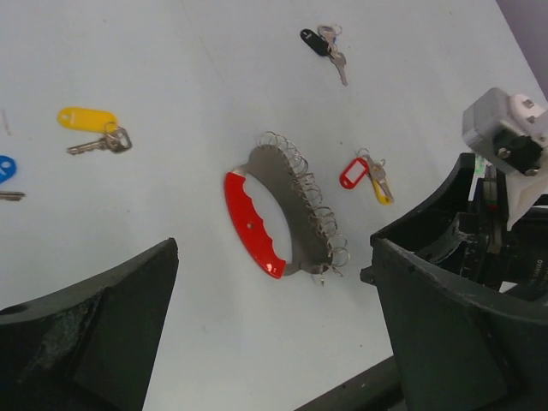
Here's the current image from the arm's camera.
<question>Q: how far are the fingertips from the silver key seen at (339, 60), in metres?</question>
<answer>0.384</answer>
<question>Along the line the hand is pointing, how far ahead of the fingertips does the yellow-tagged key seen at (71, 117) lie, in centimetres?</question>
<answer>17.1</answer>
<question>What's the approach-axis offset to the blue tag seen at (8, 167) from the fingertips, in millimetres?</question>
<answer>116</answer>
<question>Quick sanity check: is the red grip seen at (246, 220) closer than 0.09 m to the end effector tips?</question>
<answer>no</answer>
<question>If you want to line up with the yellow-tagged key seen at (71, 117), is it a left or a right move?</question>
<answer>left</answer>
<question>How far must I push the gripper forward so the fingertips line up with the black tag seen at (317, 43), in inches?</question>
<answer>14.5</answer>
